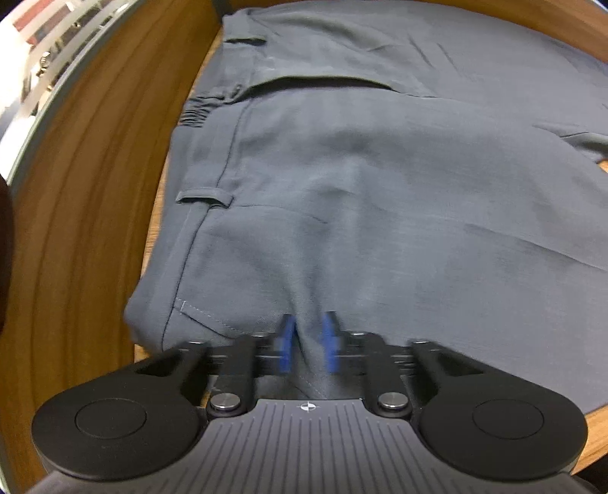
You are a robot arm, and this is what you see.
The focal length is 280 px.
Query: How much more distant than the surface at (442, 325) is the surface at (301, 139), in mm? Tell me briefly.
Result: Just about 48mm.
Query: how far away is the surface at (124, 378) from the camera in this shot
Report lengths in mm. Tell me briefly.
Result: Approximately 60mm.
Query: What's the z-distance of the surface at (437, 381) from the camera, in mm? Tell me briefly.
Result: About 65mm from the camera.
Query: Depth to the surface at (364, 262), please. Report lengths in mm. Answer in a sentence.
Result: I'd say 164mm.
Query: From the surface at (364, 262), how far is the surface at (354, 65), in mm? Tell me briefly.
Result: Roughly 185mm.
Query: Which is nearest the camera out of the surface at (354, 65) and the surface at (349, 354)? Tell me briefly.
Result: The surface at (349, 354), it seems.
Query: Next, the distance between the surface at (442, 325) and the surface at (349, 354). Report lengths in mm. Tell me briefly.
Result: roughly 78mm
